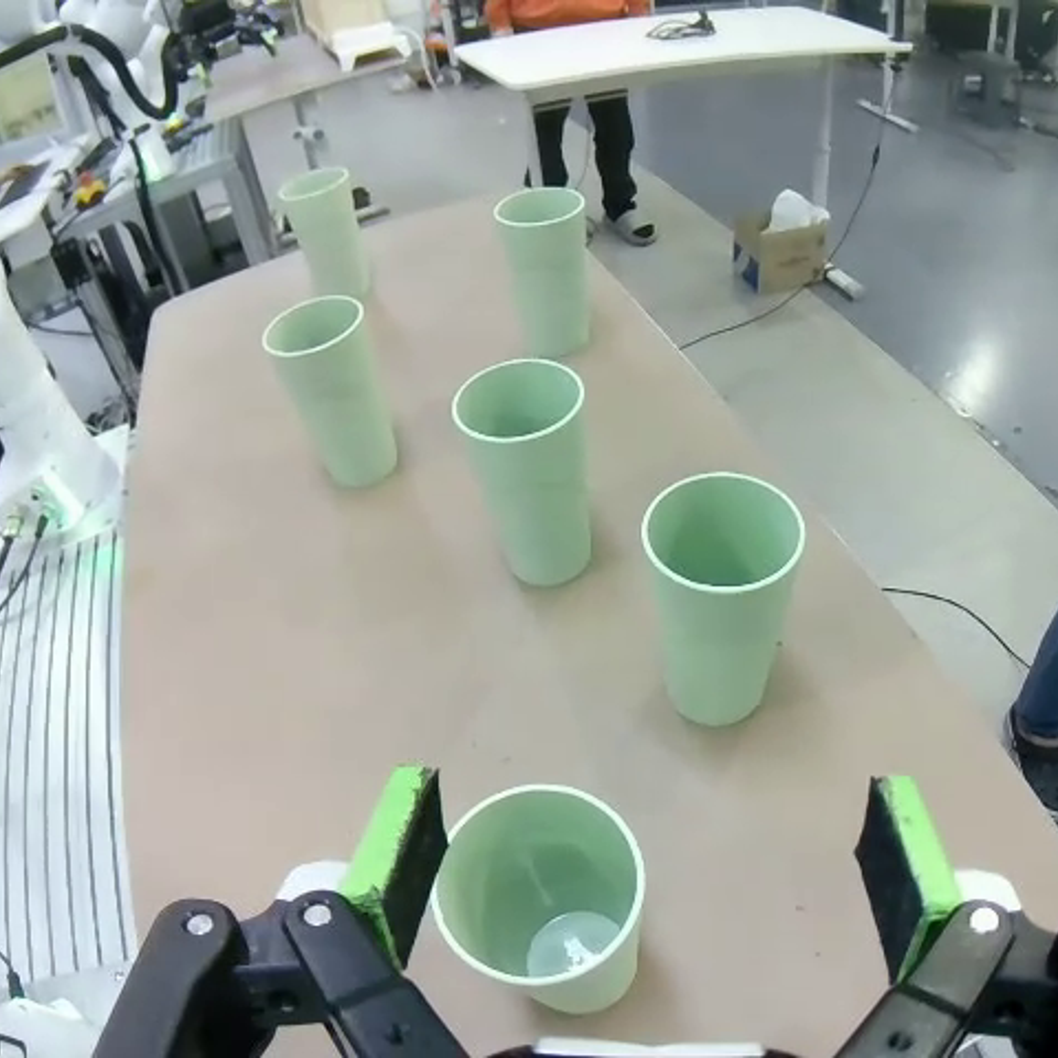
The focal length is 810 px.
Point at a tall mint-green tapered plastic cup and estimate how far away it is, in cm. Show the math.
Pixel: (721, 534)
Endpoints: (722, 474), (722, 724)
Apparent size = 724 - 474 = 250 px
True size: about 15.7 cm
Distance from the camera = focal length * true size / apparent size = 810 * 15.7 / 250 = 50.9 cm
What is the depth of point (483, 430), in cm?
59.1
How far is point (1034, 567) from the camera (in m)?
1.487
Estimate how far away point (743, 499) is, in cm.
47.6
